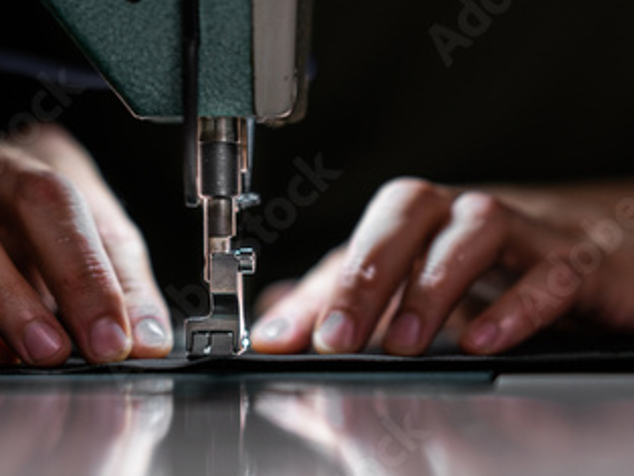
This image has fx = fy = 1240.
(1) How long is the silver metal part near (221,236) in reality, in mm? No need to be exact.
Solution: about 80 millimeters
